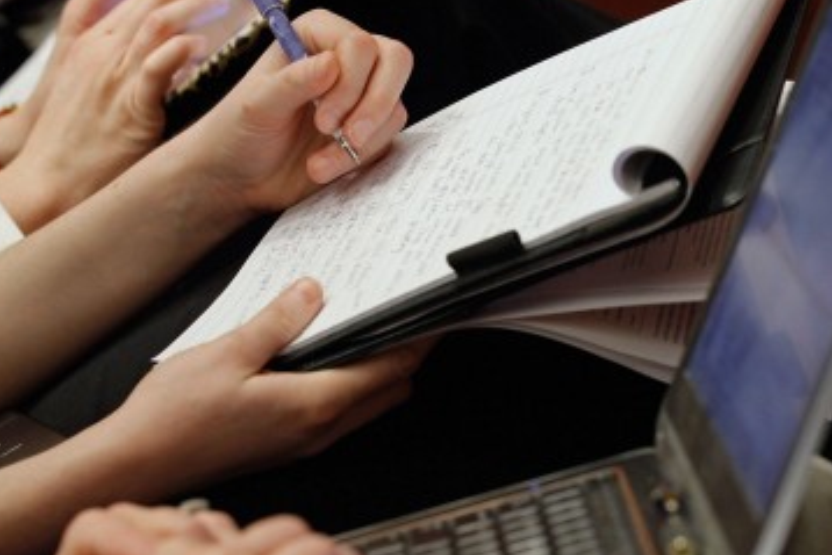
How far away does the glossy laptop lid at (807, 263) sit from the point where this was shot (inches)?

33.3

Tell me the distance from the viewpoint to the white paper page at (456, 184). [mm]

1097

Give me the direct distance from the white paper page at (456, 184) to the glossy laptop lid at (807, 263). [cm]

29.0

